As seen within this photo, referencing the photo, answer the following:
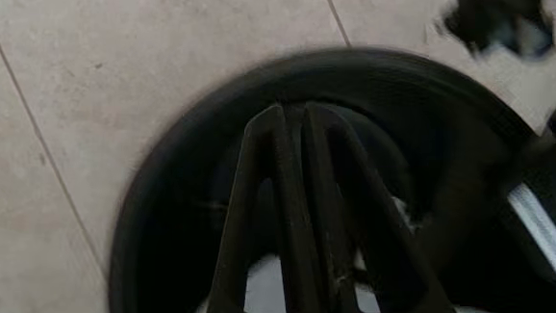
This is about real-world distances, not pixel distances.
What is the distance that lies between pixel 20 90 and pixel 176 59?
14.7cm

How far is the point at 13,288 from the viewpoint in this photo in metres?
0.573

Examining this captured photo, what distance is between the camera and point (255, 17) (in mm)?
608

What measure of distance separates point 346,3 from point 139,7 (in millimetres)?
201

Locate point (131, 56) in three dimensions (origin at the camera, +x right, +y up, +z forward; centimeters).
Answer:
(-14.0, 9.5, 58.8)

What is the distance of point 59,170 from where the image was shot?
0.578 m

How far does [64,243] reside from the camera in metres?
0.580

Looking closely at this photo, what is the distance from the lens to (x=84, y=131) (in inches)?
22.89

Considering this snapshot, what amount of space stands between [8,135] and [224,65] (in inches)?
8.35

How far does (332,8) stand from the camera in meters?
0.621

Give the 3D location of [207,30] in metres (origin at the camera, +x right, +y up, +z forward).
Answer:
(-0.069, 0.121, 0.600)

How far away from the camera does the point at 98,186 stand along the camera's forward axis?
585 millimetres

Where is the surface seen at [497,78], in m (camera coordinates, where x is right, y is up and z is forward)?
(0.219, 0.079, 0.648)

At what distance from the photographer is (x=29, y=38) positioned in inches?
22.52

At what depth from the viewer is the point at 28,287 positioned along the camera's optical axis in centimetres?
57.5
